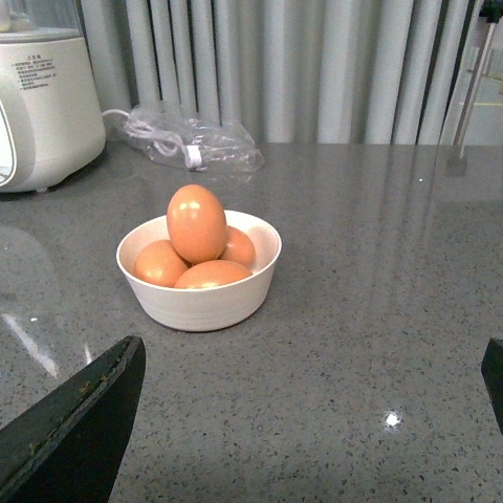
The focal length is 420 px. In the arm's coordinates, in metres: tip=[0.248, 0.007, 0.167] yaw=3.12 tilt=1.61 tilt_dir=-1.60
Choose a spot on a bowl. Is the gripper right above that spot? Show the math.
Bowl: pixel (199, 299)
Where the gripper would land: below the image
Offset right in the image ≈ -0.056 m
Offset up in the image ≈ 0.144 m
Image right, in the arm's axes = (cos(yaw), sin(yaw)) = (cos(3.12), sin(3.12)) = (-1.000, 0.022)
Image up, in the arm's axes = (-sin(yaw), cos(yaw)) = (-0.022, -1.000)
Move = offset right × image right + offset up × image up = -0.056 × (-1.000, 0.022) + 0.144 × (-0.022, -1.000) = (0.053, -0.145) m
Goal = tip + move = (0.248, 0.007) + (0.053, -0.145) = (0.301, -0.138) m
Length of the move = √(0.053² + (-0.145)²) = 0.154 m
Lined up (within 0.02 m)? 0.154 ≥ 0.02, so no
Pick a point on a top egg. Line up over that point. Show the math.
Top egg: pixel (197, 222)
Where the gripper would land: below the image
Offset right in the image ≈ -0.061 m
Offset up in the image ≈ 0.189 m
Image right, in the arm's axes = (cos(yaw), sin(yaw)) = (cos(3.12), sin(3.12)) = (-1.000, 0.022)
Image up, in the arm's axes = (-sin(yaw), cos(yaw)) = (-0.022, -1.000)
Move = offset right × image right + offset up × image up = -0.061 × (-1.000, 0.022) + 0.189 × (-0.022, -1.000) = (0.057, -0.190) m
Goal = tip + move = (0.248, 0.007) + (0.057, -0.190) = (0.305, -0.183) m
Length of the move = √(0.057² + (-0.190)²) = 0.198 m
Lined up to begin with (within 0.02 m)? 0.198 ≥ 0.02, so no
